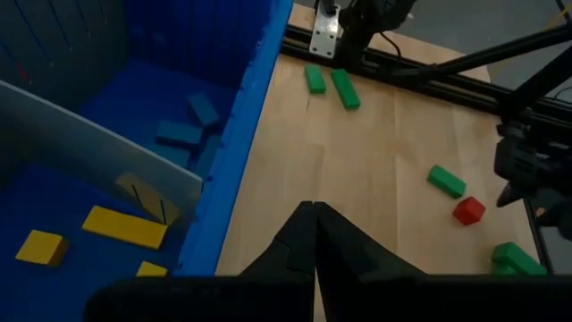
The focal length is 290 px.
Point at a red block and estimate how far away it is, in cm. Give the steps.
Location: (469, 210)
Endpoints: (461, 221), (477, 201)
Size in pixels = sqrt((477 - 461)^2 + (221 - 201)^2) = 26 px
Real size ≈ 4.1 cm
Distance = focal length * real size / size in pixels = 290 * 4.1 / 26 = 45.7 cm
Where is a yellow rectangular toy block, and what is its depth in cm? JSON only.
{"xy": [45, 247], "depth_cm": 30.1}
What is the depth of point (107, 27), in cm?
39.0
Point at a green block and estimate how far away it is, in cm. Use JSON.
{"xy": [340, 77], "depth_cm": 56.9}
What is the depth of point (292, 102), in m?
0.53
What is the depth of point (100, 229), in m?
0.34
